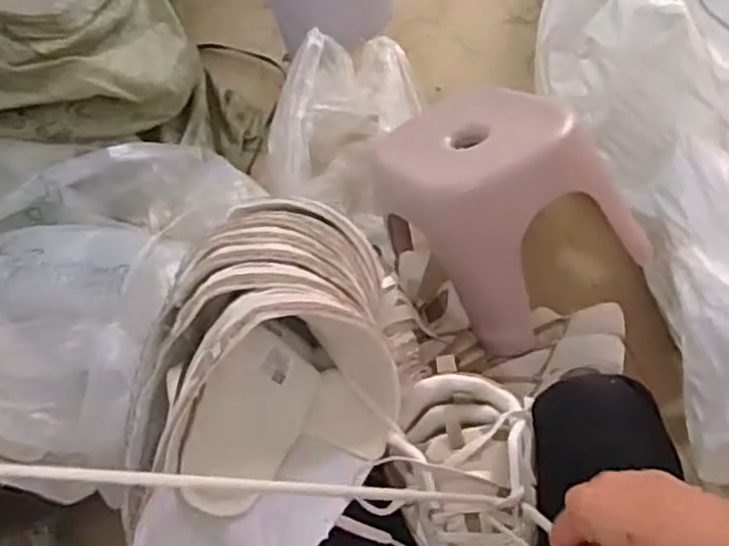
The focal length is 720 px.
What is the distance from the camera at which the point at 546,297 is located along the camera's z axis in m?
0.978

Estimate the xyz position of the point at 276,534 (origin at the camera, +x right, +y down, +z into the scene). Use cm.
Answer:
(-5.9, 18.0, 49.6)

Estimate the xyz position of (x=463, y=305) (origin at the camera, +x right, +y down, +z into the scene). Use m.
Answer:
(0.115, 0.038, 0.811)

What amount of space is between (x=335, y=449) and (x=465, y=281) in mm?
311

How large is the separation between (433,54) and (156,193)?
507 millimetres

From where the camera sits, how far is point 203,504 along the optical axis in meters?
0.492

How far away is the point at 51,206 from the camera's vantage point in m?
0.969

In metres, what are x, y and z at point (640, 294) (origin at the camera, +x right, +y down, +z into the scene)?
(0.371, 0.029, 0.927)

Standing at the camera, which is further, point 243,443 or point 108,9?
point 108,9

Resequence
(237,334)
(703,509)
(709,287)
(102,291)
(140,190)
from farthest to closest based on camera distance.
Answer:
(140,190) > (102,291) > (709,287) > (237,334) > (703,509)

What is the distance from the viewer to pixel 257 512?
0.501 m

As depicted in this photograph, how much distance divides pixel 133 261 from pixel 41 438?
0.213 meters

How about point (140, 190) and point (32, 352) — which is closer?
point (32, 352)

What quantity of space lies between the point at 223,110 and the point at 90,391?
1.887ft

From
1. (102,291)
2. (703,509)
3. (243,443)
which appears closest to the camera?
(703,509)

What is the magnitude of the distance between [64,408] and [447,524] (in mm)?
468

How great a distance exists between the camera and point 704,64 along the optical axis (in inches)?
35.90

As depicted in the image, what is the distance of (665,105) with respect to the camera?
941mm

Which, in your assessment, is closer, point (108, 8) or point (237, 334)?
point (237, 334)

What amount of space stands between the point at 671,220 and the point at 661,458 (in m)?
0.428

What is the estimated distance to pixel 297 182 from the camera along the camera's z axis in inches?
40.74

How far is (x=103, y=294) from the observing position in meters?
0.870

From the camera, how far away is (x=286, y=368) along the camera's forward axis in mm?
551
